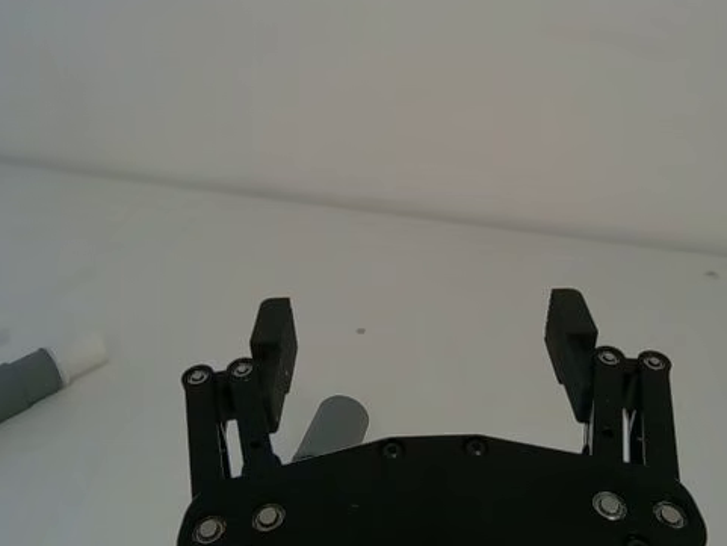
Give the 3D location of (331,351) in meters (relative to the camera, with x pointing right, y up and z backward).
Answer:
(-0.019, -0.046, -0.360)

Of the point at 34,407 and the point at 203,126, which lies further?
the point at 203,126

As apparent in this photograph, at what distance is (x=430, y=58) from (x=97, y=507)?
0.339 metres

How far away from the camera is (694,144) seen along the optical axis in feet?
1.321

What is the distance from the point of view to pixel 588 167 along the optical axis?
435 millimetres

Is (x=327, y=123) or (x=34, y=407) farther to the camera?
(x=327, y=123)

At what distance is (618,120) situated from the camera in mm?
408

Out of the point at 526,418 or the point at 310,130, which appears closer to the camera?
the point at 526,418

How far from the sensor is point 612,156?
1.393ft

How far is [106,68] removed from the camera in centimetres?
50.9

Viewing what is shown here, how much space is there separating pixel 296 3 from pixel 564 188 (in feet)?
0.801

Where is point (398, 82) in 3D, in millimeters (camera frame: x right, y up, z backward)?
(26, 143, -436)

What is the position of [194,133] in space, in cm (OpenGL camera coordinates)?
(-14.7, 12.2, -52.0)

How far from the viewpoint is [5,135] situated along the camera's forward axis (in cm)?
58.9

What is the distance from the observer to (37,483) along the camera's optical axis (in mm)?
291

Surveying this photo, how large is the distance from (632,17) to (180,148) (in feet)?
1.252

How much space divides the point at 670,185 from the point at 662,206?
0.019 metres

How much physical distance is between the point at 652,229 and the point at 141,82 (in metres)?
0.438

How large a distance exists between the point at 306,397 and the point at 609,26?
11.97 inches

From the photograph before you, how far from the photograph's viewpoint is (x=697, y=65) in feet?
1.219

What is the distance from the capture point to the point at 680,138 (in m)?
0.403
